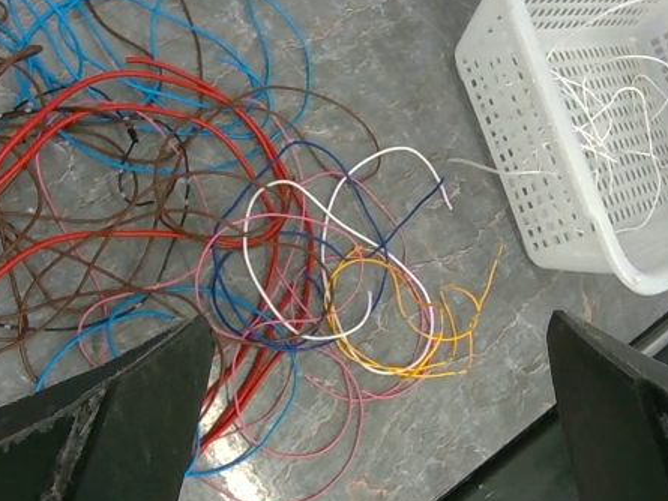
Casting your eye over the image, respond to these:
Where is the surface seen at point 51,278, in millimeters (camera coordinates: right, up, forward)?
(-140, -14, 304)

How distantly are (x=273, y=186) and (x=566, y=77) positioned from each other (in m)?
0.321

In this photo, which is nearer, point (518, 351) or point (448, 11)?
point (518, 351)

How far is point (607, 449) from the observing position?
0.346 ft

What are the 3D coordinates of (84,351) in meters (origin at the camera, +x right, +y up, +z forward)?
(-0.124, -0.051, 0.303)

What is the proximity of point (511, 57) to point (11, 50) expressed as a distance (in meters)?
0.299

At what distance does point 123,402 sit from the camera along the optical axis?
10.2 cm

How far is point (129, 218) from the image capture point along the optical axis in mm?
328

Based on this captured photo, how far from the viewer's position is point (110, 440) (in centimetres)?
9.8

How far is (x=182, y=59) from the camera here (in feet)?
1.206

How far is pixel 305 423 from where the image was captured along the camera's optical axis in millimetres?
345

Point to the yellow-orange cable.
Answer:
(416, 345)

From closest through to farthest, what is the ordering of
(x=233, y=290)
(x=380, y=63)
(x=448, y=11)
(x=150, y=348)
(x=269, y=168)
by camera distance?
(x=150, y=348), (x=233, y=290), (x=269, y=168), (x=380, y=63), (x=448, y=11)

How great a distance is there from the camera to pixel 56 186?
1.037 feet

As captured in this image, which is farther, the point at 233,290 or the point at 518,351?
the point at 518,351

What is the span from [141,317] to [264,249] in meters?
0.080

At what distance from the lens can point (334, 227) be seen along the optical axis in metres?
0.381

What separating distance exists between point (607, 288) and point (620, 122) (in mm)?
173
